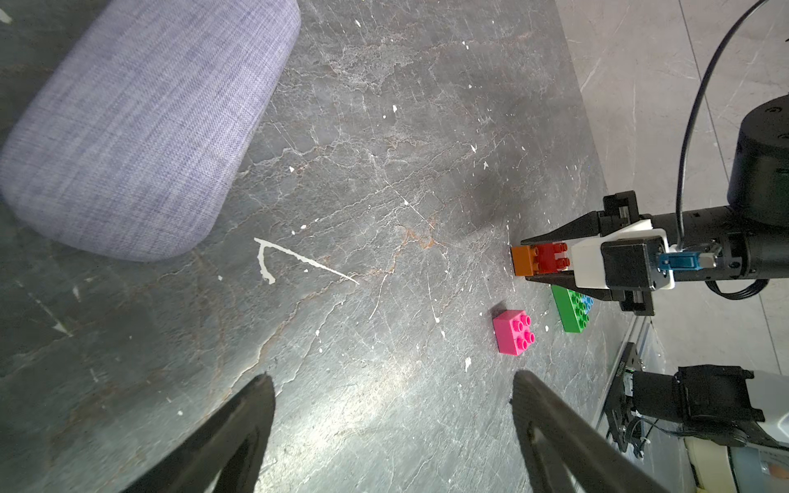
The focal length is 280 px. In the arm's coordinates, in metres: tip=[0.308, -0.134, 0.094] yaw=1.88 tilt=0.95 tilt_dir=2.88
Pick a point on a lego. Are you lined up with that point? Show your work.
Lego: at (511, 324)
Spot straight below the gripper: (307, 364)
Gap right in the picture ≈ 0.190 m
Gap up in the picture ≈ 0.019 m
Picture right, in the arm's axes = (cos(yaw), sin(yaw)) = (cos(1.88), sin(1.88)) = (-0.304, 0.953)
Picture up, in the arm's axes = (-sin(yaw), cos(yaw)) = (-0.953, -0.304)
Move = gap right * picture right + gap up * picture up = 0.190 * (-0.304, 0.953) + 0.019 * (-0.953, -0.304) = (-0.076, 0.175) m
Target = tip + move = (0.308, -0.134) + (-0.076, 0.175) = (0.232, 0.041) m
Distance to move = sqrt((-0.076)^2 + 0.175^2) = 0.191 m
Lined up (within 0.02 m)? 0.191 >= 0.02, so no
